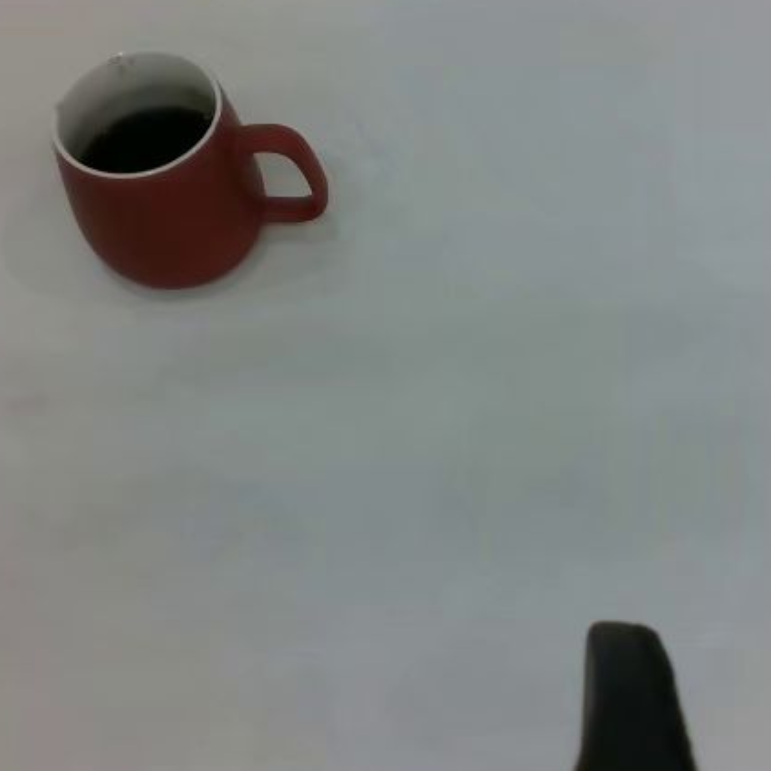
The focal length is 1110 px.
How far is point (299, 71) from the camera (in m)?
0.647
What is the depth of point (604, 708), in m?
0.104
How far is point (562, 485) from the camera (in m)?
0.516
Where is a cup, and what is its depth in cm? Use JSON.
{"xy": [161, 214], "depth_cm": 52.7}
